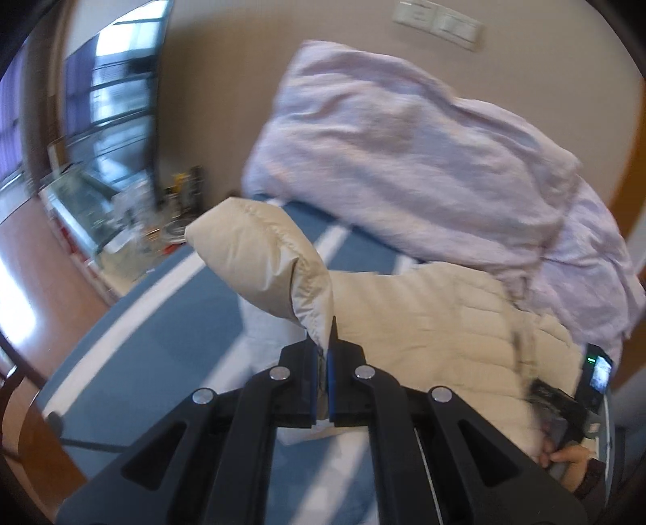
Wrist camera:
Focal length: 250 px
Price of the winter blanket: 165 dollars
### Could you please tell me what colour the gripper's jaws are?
Black

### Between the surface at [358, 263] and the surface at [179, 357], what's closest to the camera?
the surface at [179, 357]

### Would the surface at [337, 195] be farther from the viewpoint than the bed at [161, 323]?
yep

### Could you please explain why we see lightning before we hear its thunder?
Light travels through air much faster than sound does.

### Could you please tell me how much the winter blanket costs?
165 dollars

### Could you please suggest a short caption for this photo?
Gripper holding a padded garment

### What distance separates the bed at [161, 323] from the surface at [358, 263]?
288 millimetres

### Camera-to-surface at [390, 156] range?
386 millimetres

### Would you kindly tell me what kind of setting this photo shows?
It shows an indoor room that looks like a bedroom.

